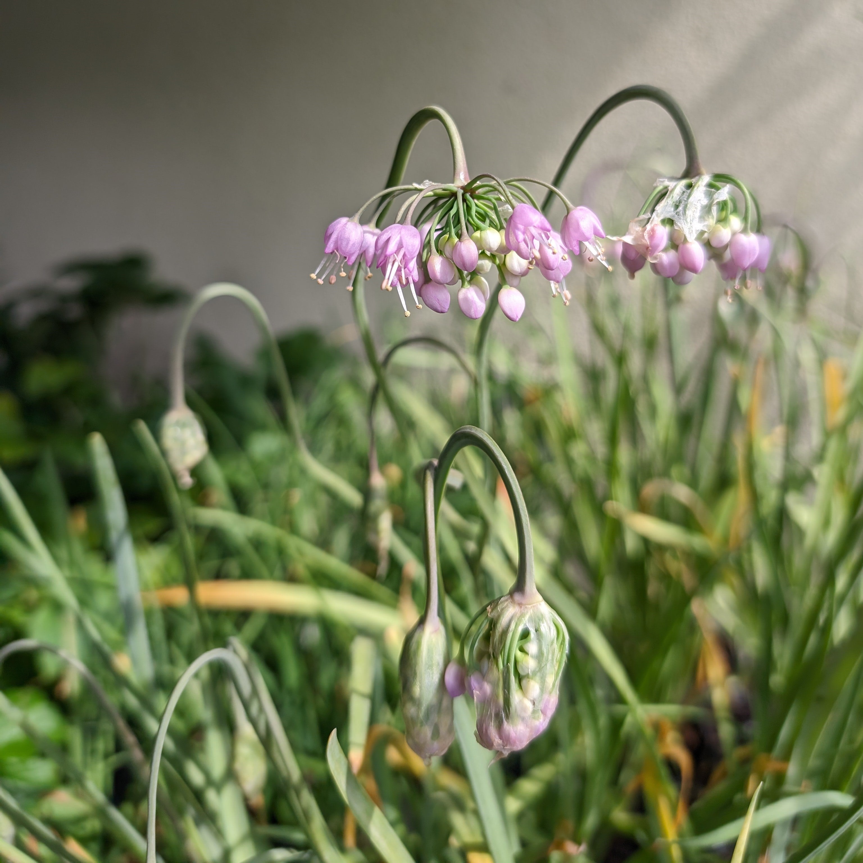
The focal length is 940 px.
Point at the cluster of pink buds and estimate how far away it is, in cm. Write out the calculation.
Position in the image: (462, 244)
Opposite edges: (324, 249), (604, 234)
Size in the image = √((604 − 324)² + (249 − 234)²) = 280 px
Actual size ≈ 4.4 cm
Distance = focal length × actual size / size in the image = 940 × 4.4 / 280 = 14.8 cm
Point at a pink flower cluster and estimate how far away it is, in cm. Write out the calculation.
Position in the image: (695, 251)
Opposite edges: (620, 249), (769, 253)
Size in the image = √((769 − 620)² + (253 − 249)²) = 149 px
Actual size ≈ 2.5 cm
Distance = focal length × actual size / size in the image = 940 × 2.5 / 149 = 15.8 cm
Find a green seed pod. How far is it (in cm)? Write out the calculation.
Position in the image: (515, 669)
Opposite edges: (503, 755), (519, 595)
Size in the image = √((519 − 503)² + (755 − 595)²) = 161 px
Actual size ≈ 2.4 cm
Distance = focal length × actual size / size in the image = 940 × 2.4 / 161 = 14.0 cm
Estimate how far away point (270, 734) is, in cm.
17.5
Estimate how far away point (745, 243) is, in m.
0.157
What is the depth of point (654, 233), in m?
0.153
